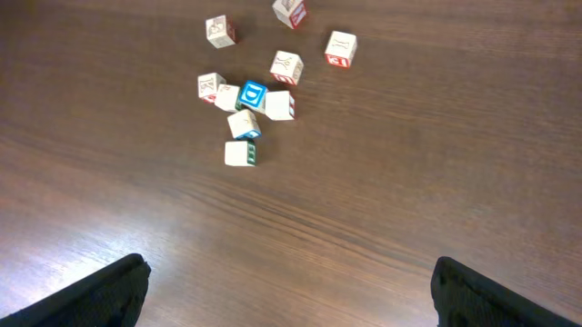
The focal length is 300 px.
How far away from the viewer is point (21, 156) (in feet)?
1.72

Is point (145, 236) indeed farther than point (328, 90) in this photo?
Yes

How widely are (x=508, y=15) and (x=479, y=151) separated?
0.551ft

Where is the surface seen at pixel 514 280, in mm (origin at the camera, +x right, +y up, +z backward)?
(243, -127, -314)

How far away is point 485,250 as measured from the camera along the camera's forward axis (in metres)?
0.32

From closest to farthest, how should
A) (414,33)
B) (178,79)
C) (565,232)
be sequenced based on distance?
(565,232) → (414,33) → (178,79)

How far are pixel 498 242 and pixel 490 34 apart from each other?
0.801ft

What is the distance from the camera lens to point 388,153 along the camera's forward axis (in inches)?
14.31

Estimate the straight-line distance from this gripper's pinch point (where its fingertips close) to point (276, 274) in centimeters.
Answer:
30.6

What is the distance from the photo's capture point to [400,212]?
1.153ft

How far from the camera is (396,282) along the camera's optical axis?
13.50 inches

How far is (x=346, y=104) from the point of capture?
385 mm

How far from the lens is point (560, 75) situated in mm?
327

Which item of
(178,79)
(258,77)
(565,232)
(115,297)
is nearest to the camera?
(115,297)

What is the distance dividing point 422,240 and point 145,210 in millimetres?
385

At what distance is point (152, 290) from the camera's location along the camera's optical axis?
423 millimetres

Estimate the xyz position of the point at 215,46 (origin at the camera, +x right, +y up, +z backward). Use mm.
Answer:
(-109, 173, -438)

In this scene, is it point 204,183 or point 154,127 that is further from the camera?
point 154,127

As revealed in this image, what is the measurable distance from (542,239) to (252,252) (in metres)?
0.33

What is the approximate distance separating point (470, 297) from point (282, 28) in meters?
0.42

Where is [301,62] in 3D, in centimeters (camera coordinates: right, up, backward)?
(1.7, 13.5, -39.5)

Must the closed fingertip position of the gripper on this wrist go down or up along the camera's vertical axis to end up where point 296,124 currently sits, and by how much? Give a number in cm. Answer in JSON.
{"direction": "up", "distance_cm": 8.6}

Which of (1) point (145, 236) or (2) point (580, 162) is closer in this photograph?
(2) point (580, 162)

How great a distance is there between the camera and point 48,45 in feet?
1.78

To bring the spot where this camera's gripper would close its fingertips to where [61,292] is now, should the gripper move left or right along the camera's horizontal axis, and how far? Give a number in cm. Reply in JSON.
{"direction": "left", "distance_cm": 5.2}

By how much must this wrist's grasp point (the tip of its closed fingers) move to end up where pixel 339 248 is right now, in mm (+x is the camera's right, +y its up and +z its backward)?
(63, -71, -269)

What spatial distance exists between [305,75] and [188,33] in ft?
0.69
